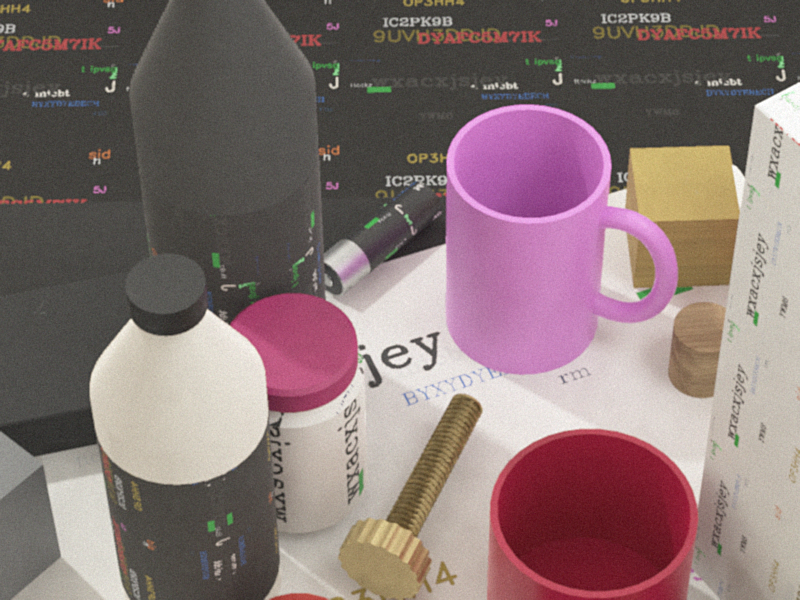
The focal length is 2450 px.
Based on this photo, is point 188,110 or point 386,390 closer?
point 188,110

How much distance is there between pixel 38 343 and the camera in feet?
3.678

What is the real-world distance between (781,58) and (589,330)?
1.439 m

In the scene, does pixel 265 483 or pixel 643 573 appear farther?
pixel 643 573

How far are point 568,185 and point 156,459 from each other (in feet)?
0.921

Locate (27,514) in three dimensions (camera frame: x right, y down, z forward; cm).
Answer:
(-15.7, 9.1, 103.8)

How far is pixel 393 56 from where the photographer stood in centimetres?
253.2

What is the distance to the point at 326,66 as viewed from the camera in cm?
252.3

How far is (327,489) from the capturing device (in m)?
1.059

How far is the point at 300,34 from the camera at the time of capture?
2554 mm

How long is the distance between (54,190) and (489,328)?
1349 mm

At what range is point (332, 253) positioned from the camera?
45.87 inches

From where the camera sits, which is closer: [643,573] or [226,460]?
[226,460]

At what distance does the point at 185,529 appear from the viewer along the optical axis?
97.9 centimetres

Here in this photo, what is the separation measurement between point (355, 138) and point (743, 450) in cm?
150.3

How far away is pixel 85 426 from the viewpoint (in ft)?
3.626

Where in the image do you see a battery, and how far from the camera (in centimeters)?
(379, 237), 117.3 centimeters

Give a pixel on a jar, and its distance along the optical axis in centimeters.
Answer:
(311, 407), 101.6 centimeters

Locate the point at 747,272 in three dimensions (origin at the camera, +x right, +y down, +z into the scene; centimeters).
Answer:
(12.9, -1.0, 91.3)
